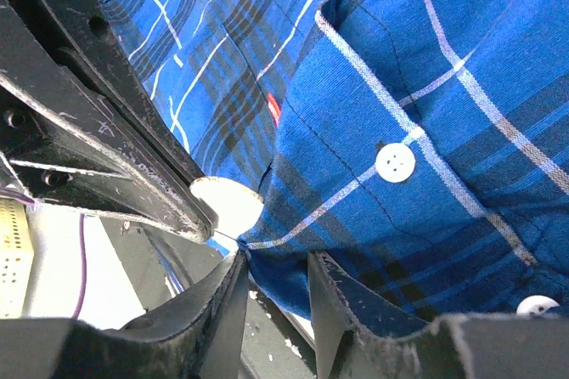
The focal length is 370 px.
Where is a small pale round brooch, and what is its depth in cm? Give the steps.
Location: (226, 204)
Edges: (198, 178), (248, 229)
Apparent size = sqrt((248 - 198)^2 + (229 - 178)^2) = 71 px
Actual size: about 2.6 cm
Depth = focal length * actual size / apparent size = 370 * 2.6 / 71 = 13.5 cm
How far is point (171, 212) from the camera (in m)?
0.14
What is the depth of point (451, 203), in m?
0.12
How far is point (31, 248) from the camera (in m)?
0.65
